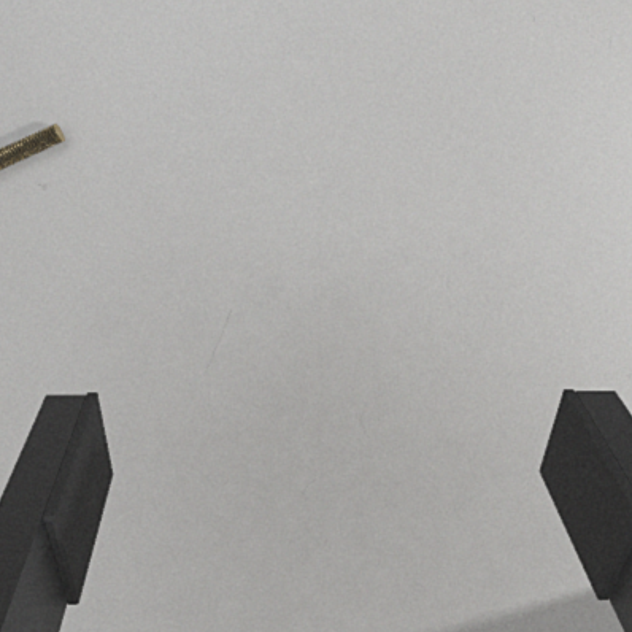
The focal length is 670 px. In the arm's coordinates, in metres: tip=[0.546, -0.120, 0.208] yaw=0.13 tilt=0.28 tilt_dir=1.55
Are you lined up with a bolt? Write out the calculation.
Bolt: pixel (0, 159)
Spot straight below the gripper: (274, 237)
Gap right in the image ≈ -0.110 m
Gap up in the image ≈ 0.035 m
Image right, in the arm's axes = (cos(yaw), sin(yaw)) = (cos(0.13), sin(0.13)) = (0.992, 0.130)
Image up, in the arm's axes = (-sin(yaw), cos(yaw)) = (-0.130, 0.992)
Move = gap right × image right + gap up × image up = -0.110 × (0.992, 0.130) + 0.035 × (-0.130, 0.992) = (-0.114, 0.020) m
New position = tip + move = (0.546, -0.120) + (-0.114, 0.020) = (0.432, -0.100) m
Length of the move = √((-0.114)² + 0.020²) = 0.116 m
Lined up (within 0.02 m)? 0.116 ≥ 0.02, so no
